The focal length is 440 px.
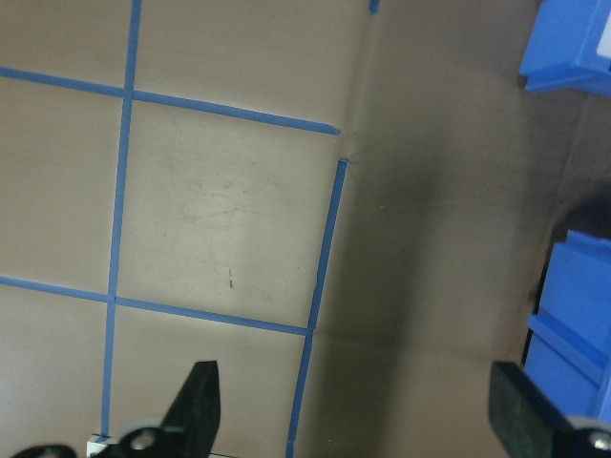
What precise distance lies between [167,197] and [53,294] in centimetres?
18.6

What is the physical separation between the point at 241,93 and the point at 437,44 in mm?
209

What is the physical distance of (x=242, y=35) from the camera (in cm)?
45.6

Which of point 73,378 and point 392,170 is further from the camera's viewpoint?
point 73,378

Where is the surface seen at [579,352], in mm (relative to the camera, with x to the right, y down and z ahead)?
(246, 112, 402)

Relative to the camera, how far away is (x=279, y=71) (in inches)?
18.19

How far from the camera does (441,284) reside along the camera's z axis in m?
0.506

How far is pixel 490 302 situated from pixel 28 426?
1.963ft

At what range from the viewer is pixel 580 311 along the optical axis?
0.417 meters

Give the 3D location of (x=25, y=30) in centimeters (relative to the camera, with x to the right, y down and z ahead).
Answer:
(-29.9, -21.0, 46.2)

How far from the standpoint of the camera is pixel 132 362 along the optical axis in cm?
54.2

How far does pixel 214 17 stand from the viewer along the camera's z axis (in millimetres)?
453

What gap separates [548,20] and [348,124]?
20.9cm

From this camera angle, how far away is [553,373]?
45.2 centimetres

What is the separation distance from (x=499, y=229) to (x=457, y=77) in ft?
0.560

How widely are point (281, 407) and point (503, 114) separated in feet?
1.398

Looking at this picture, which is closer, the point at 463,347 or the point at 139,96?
the point at 139,96

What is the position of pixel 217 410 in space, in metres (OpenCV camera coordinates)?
(-0.029, 0.058, 0.141)

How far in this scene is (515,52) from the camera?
0.450 m

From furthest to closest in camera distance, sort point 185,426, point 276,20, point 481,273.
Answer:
point 481,273
point 276,20
point 185,426

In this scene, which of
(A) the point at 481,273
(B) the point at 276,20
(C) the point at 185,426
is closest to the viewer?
(C) the point at 185,426

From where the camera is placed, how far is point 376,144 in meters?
0.475

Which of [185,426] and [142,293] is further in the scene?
[142,293]
